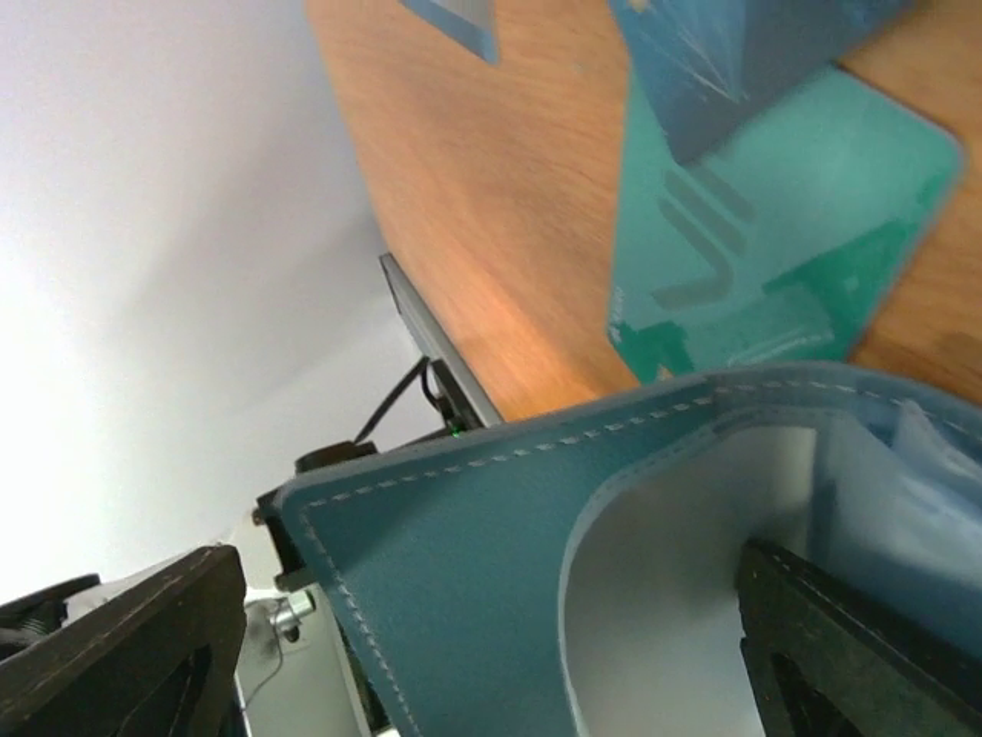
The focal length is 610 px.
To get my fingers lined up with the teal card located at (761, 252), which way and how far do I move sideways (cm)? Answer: 3.8 right
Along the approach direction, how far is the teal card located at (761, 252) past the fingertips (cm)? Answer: 1.2
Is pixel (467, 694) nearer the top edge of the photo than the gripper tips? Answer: no
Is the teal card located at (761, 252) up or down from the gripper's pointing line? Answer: up
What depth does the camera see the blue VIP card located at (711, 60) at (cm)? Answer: 7.8
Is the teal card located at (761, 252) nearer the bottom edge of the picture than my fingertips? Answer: no
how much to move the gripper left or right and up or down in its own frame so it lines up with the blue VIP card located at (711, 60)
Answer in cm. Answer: 2.8 right; 7.4 up
